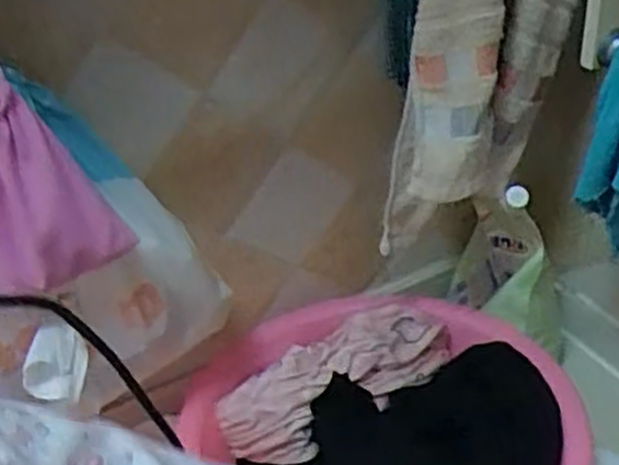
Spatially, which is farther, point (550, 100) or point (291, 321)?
point (291, 321)

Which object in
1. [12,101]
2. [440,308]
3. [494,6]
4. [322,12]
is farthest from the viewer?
[440,308]

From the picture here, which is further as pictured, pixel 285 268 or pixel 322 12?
pixel 285 268

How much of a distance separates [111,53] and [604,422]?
65.3cm

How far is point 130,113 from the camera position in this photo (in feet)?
2.34

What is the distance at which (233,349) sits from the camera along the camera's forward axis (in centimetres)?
85.8

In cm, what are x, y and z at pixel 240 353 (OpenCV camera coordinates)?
(-7.1, 12.5, 85.4)

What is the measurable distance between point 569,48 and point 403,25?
5.29 inches

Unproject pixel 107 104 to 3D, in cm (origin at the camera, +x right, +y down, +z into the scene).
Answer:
(-17.5, -11.1, 71.6)

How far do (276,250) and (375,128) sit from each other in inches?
6.47

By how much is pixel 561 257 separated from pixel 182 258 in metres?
0.44

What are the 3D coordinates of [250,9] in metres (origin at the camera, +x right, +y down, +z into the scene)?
(-0.051, -0.191, 0.709)

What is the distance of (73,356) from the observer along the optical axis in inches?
22.40

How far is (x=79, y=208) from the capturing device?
545mm

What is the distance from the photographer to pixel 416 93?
65.1 centimetres

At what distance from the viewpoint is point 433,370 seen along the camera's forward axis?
78.2cm

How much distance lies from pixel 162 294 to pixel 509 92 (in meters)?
0.31

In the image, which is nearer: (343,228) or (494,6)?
(494,6)

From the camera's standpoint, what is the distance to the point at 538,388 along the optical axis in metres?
0.71

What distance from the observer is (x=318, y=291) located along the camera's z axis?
886mm

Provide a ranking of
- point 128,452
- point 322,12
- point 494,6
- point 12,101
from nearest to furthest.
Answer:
point 128,452, point 12,101, point 494,6, point 322,12

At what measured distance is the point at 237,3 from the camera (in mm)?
707

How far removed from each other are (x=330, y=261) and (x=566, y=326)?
277 mm
